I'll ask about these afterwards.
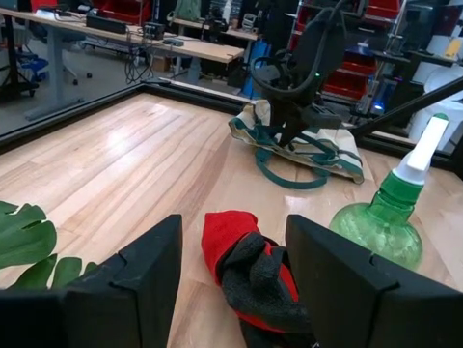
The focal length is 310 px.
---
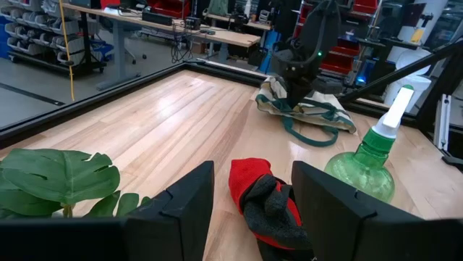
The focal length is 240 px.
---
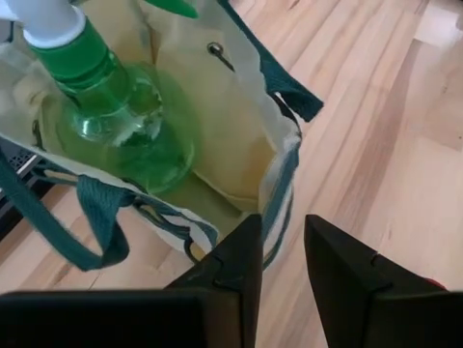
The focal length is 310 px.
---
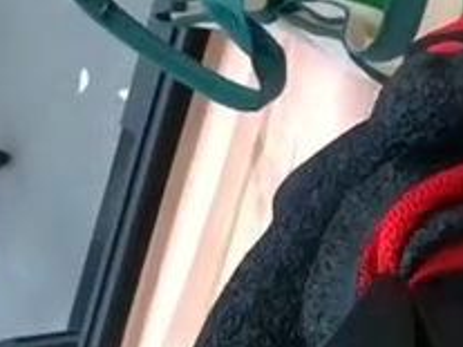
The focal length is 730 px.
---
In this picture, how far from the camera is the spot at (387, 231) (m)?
I'd estimate 0.104 meters.
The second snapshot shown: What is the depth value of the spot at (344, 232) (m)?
It's about 0.065 meters away.
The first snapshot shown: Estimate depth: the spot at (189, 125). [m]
The camera is 0.626 meters from the spot at (189, 125).
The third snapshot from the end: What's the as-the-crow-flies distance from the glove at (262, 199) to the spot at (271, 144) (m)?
roughly 0.209 meters
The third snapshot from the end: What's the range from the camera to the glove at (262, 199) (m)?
About 0.244 meters from the camera.
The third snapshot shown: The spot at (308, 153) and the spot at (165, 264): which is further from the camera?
That's the spot at (308, 153).
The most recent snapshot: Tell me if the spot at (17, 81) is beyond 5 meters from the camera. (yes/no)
No.
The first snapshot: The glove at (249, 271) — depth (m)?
0.241 meters.
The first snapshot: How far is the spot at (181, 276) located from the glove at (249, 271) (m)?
Around 0.076 meters, point to point.
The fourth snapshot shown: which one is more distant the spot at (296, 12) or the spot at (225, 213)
The spot at (225, 213) sits farther back.
